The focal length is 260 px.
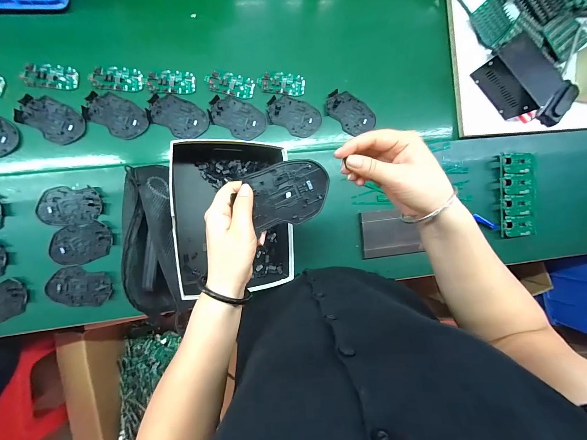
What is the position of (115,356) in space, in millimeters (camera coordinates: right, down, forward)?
(-621, 478, 908)

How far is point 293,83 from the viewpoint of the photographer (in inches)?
21.53

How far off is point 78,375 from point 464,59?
53.91 inches

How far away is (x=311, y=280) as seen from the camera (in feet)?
1.216

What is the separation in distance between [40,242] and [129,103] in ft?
1.037

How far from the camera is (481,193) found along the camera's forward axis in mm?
594

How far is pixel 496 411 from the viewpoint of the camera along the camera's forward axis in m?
0.160

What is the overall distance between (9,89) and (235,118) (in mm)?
415

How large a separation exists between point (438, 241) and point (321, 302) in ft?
0.482

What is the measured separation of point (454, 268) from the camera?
11.38 inches

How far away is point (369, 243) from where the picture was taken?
1.807ft

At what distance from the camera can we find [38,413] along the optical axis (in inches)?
31.45

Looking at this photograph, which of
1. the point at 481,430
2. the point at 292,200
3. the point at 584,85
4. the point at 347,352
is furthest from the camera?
the point at 584,85

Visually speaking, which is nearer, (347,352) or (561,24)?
(347,352)

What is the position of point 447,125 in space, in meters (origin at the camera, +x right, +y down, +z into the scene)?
(0.348, -0.215, 0.589)

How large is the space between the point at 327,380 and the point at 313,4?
0.802m

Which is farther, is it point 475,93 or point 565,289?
point 565,289

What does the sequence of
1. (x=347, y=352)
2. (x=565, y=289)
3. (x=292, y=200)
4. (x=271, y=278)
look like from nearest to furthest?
(x=347, y=352) → (x=292, y=200) → (x=271, y=278) → (x=565, y=289)

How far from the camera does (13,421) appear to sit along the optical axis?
0.746 metres

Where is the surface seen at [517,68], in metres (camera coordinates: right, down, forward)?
(0.432, -0.293, 0.502)

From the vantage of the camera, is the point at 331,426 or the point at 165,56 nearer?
the point at 331,426

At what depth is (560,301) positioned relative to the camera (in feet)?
3.698

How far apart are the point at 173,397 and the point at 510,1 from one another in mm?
953
